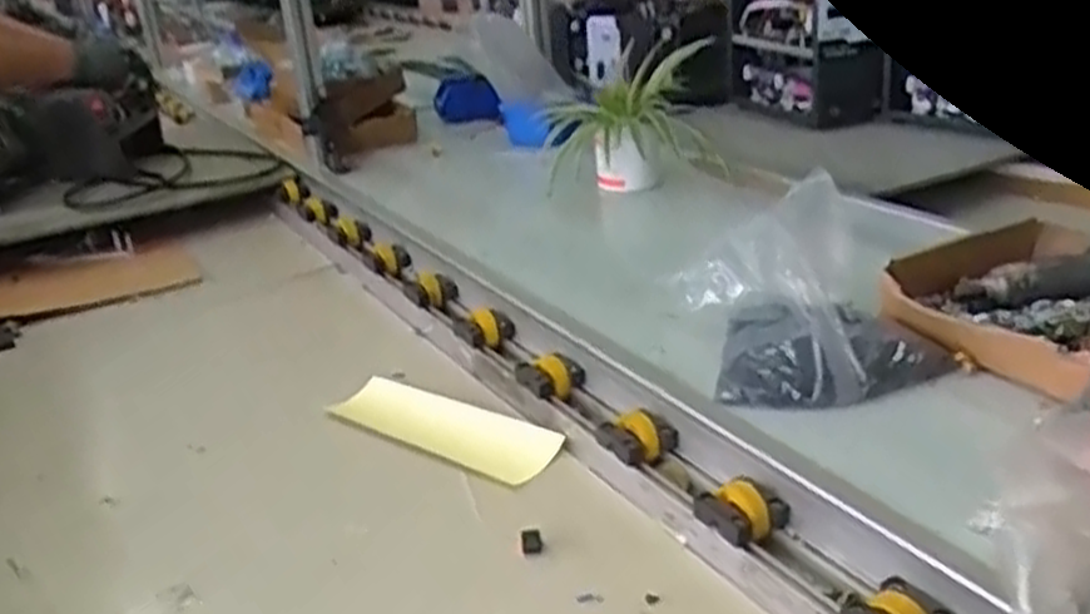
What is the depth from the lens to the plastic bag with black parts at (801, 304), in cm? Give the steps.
Opposite edges: (797, 181), (933, 380)
Physical size parallel to the image plane: about 22.2 cm
Apparent size = sqrt((933 - 797)^2 + (380 - 181)^2) = 241 px
Focal length: about 960 px
Depth = focal length * physical size / apparent size = 960 * 22.2 / 241 = 88.4 cm
